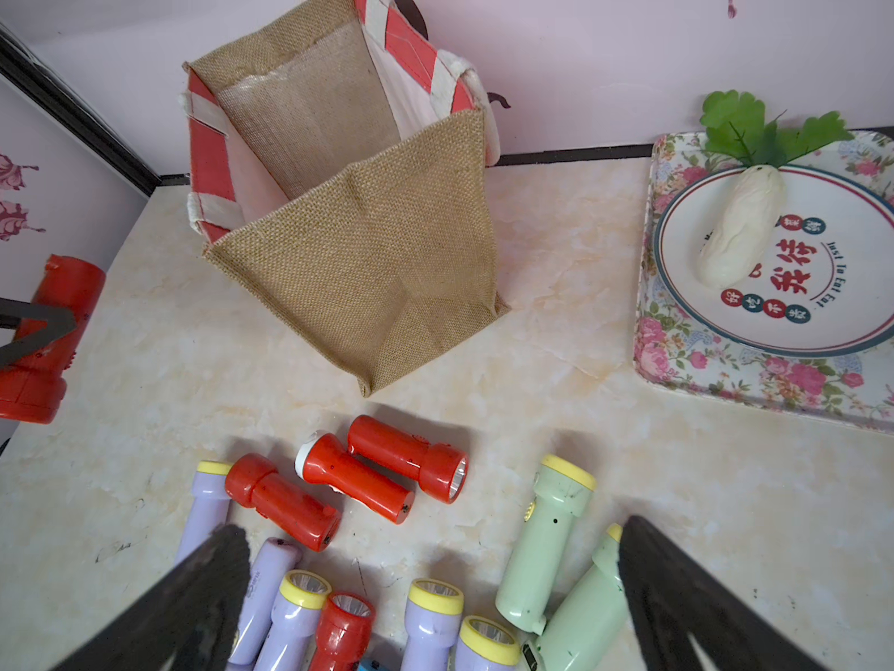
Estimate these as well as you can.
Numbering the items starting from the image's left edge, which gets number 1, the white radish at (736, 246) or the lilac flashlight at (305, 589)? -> The lilac flashlight.
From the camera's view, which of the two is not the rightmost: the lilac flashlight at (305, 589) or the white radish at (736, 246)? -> The lilac flashlight.
